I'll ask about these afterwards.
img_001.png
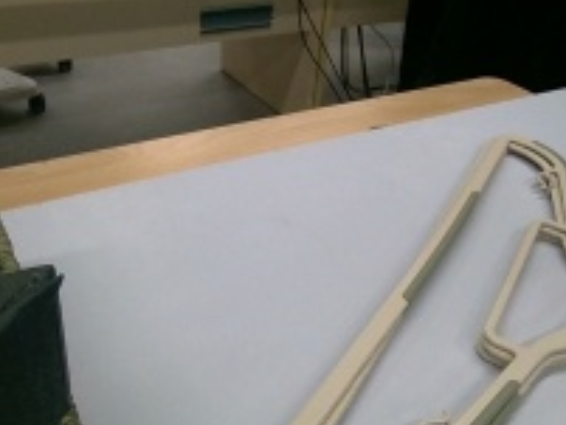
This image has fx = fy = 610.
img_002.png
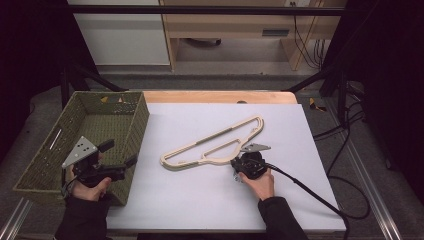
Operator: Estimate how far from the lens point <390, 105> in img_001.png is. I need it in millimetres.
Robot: Maybe 680 millimetres.
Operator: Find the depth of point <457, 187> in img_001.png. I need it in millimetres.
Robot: Point <457, 187> in img_001.png sits about 505 millimetres away.
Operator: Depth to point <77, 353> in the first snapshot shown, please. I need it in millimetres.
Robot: Point <77, 353> in the first snapshot shown sits about 322 millimetres away.
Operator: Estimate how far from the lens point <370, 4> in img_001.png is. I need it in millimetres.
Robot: 1808 millimetres.
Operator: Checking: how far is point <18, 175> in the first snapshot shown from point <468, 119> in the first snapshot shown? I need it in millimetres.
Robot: The distance is about 424 millimetres.
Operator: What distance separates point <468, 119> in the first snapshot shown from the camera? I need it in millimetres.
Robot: Point <468, 119> in the first snapshot shown sits about 619 millimetres away.
